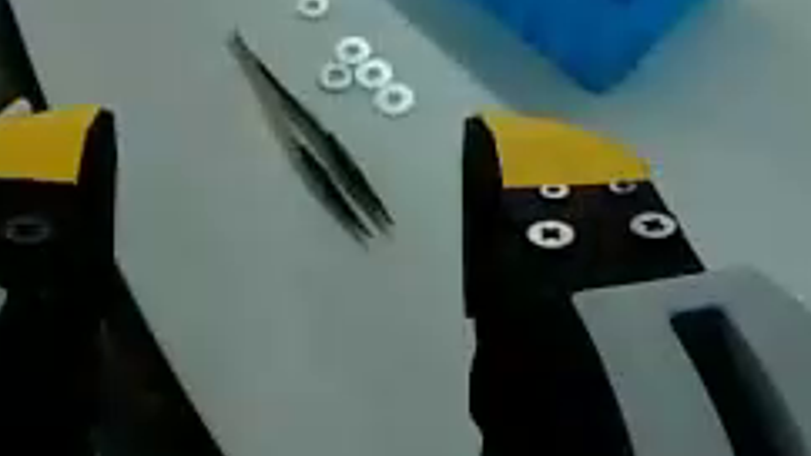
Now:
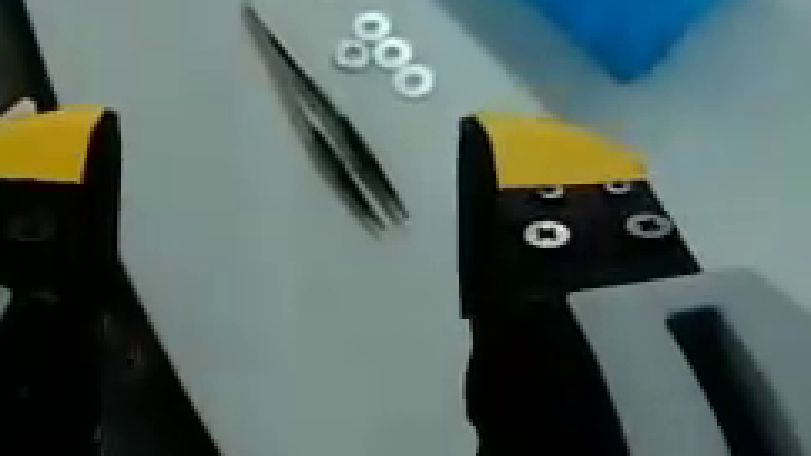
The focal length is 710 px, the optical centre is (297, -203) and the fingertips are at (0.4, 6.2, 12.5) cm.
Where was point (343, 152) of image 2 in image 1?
[330, 166]
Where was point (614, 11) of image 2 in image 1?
[584, 27]
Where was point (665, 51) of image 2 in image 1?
[636, 63]
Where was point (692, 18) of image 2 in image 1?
[662, 30]
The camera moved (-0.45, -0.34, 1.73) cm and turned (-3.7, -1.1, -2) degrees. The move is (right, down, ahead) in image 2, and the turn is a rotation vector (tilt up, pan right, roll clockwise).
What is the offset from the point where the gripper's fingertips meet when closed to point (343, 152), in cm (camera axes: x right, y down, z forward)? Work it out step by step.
In image 1: (330, 166)
Lens distortion: too large to triangulate
Depth: about 23.8 cm
Right of the camera: about 1.7 cm
Down from the camera: about 13.0 cm
Offset = (right, down, depth) - fingertips = (1.7, 13.0, 23.8) - (0.4, 6.2, 12.5) = (1.3, 6.8, 11.3) cm
Between the fingers? no
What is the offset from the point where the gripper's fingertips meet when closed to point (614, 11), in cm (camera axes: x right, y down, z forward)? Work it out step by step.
In image 1: (584, 27)
Lens distortion: too large to triangulate
Depth: about 23.6 cm
Right of the camera: about 11.8 cm
Down from the camera: about 7.9 cm
Offset = (right, down, depth) - fingertips = (11.8, 7.9, 23.6) - (0.4, 6.2, 12.5) = (11.4, 1.7, 11.1) cm
Between the fingers? no
